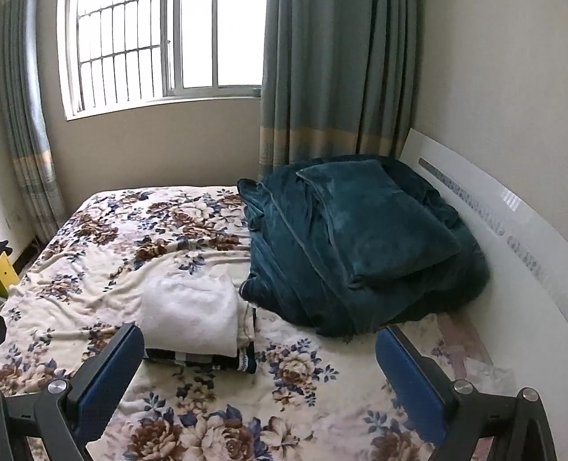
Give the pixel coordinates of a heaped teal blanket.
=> (351, 247)
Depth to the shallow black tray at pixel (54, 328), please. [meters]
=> There isn't a shallow black tray in this view.
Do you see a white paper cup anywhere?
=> nope
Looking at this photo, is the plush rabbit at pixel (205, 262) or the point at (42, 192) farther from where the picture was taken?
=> The camera can't see the plush rabbit from here.
